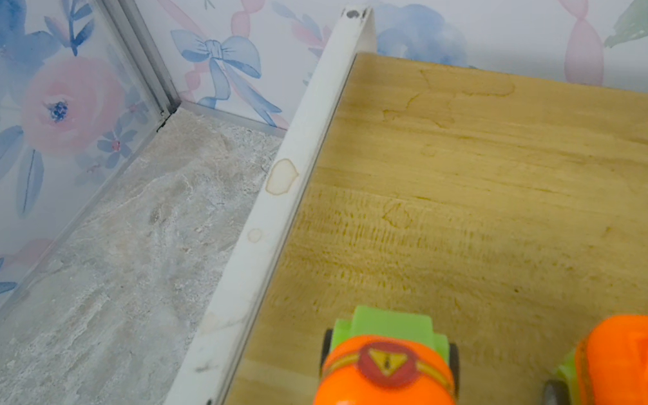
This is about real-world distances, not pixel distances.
measured distance the point at (406, 388) to the point at (508, 243) = 3 inches
measured distance the point at (276, 52) to the point at (110, 239) = 12 inches
measured distance the point at (461, 273) to the point at (629, 171) = 3 inches
farthest of the point at (461, 273) and the point at (276, 52) = The point at (276, 52)
the point at (110, 239) z-depth = 23 inches
the point at (629, 171) camera depth = 6 inches
